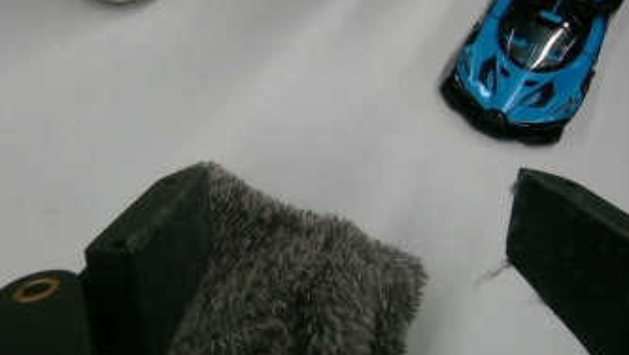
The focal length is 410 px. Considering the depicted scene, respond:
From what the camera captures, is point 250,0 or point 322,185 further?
point 250,0

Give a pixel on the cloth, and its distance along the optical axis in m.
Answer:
(303, 306), 0.138 m

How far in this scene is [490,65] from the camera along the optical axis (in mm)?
214

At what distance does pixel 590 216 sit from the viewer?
7.6 centimetres

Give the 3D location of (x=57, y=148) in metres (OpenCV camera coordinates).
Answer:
(-0.132, -0.015, 0.211)

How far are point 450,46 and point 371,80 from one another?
0.194ft

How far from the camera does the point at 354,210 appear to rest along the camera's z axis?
195 mm

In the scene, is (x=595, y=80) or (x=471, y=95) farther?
(x=595, y=80)

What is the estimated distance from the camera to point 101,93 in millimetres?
228

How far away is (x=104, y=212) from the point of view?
7.62 inches

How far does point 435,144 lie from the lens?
0.214 metres

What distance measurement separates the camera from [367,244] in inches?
6.70

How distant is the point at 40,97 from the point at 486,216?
0.245 metres

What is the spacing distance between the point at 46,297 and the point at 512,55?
22.7cm

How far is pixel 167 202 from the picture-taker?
7.9 cm

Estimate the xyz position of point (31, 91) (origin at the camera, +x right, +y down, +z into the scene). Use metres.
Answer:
(-0.159, -0.048, 0.229)

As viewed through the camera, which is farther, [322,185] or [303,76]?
[303,76]

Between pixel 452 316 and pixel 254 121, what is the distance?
135 mm
